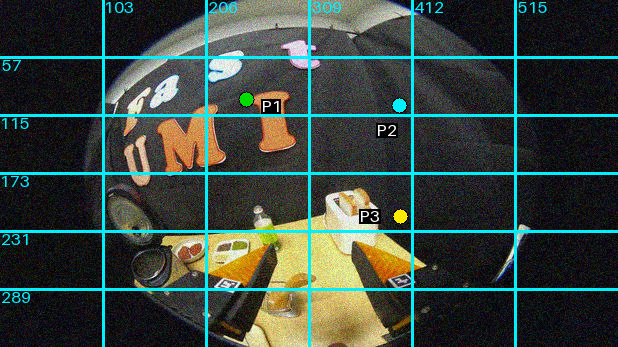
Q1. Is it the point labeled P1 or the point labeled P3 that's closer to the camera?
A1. The nearer one is the point labeled P1.

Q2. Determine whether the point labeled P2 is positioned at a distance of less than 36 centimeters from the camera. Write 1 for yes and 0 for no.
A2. 0

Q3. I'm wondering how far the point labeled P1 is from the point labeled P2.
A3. It's about 70.7 centimeters.

